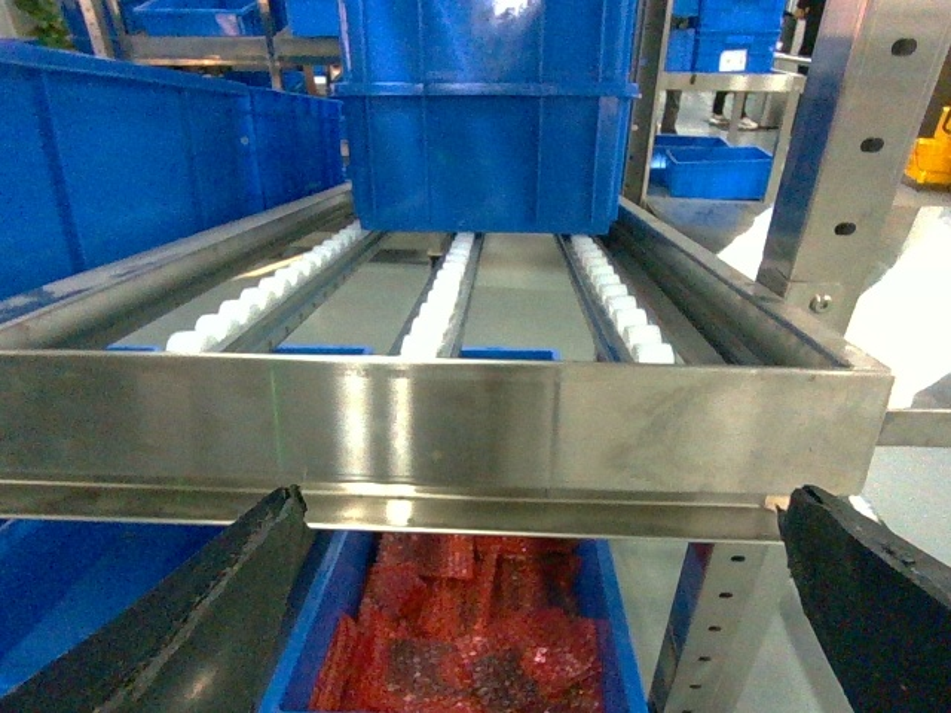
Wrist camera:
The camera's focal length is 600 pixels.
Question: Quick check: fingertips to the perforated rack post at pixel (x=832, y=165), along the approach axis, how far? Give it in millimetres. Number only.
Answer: 284

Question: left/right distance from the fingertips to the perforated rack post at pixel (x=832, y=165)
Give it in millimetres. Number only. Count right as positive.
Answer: +188

